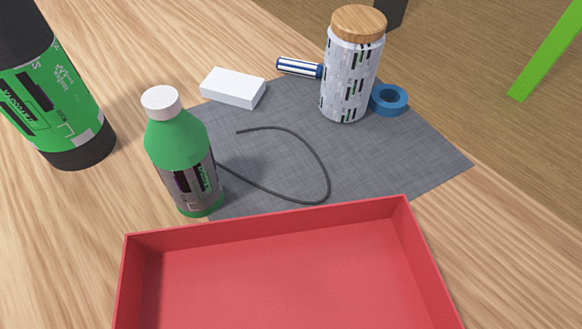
How far away from the viewer does the box at pixel [233, 88] sit?
[A] 308 mm
[B] 490 mm
=> [B]
What's the length of the vector from the box at pixel [233, 88] to the bottle at pixel [181, 153]?
[A] 329 mm
[B] 481 mm
[C] 225 mm
[D] 703 mm
=> [C]
At what distance from the camera does the bottle at pixel [181, 153] appear?
[A] 145 mm
[B] 292 mm
[C] 1174 mm
[D] 585 mm
=> [B]
Straight-line distance, the jar at pixel [351, 61] to the surface at [123, 136]?
[A] 206 mm
[B] 328 mm
[C] 130 mm
=> [B]
How far off is the jar at pixel [351, 61] from whoever took this picture?
[A] 231 mm
[B] 389 mm
=> [B]
